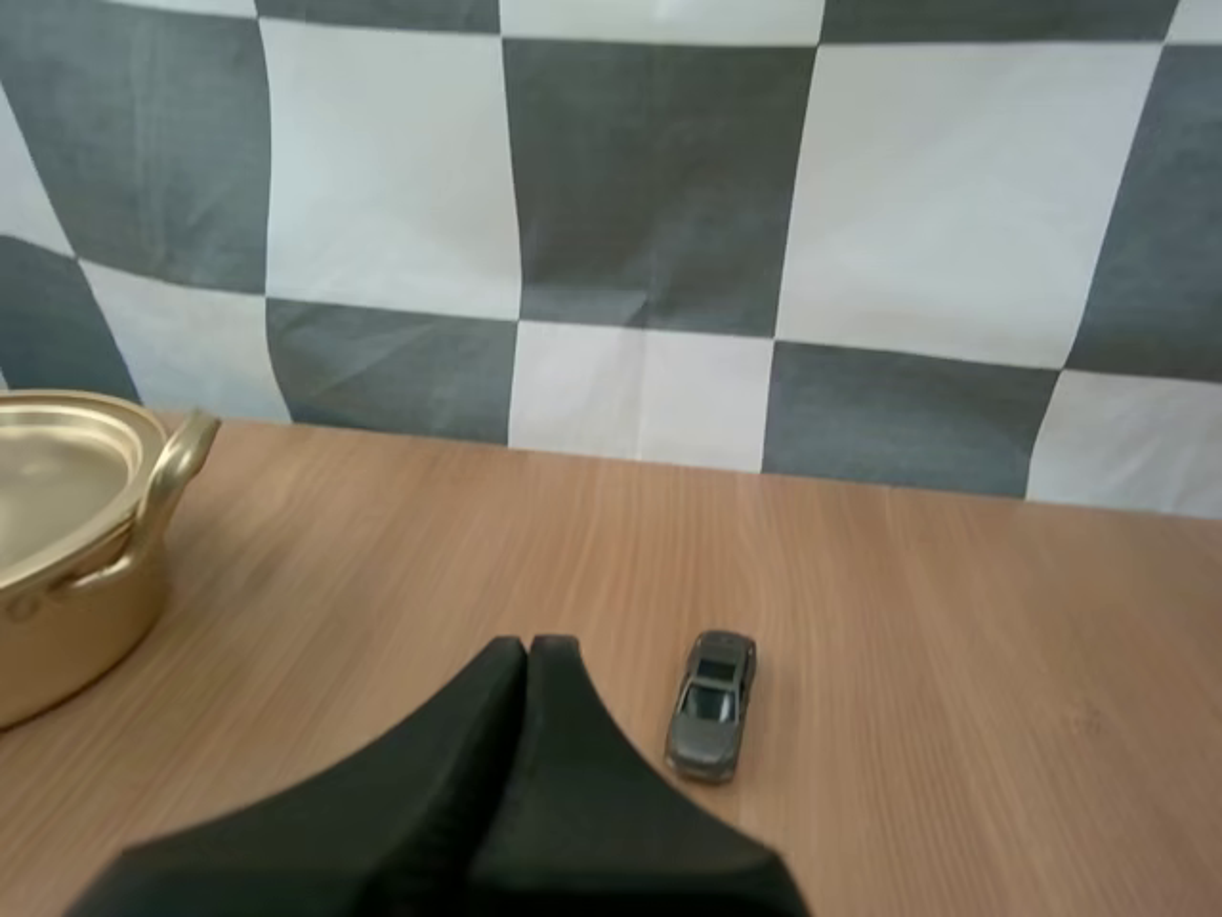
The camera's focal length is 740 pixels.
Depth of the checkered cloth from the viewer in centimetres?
Roughly 38.8 cm.

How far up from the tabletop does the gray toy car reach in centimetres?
It's 2.2 cm tall.

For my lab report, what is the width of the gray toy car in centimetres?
Looks like 2.4 cm.

